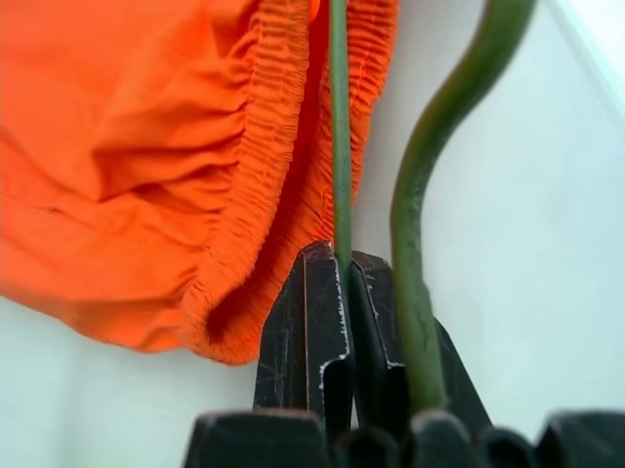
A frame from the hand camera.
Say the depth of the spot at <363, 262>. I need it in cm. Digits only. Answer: 7.5
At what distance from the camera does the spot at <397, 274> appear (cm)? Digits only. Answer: 6.5
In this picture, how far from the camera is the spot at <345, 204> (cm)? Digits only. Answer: 8.3
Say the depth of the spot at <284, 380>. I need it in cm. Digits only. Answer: 5.8
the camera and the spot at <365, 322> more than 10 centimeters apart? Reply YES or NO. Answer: NO
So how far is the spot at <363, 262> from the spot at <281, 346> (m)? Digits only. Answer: 0.023
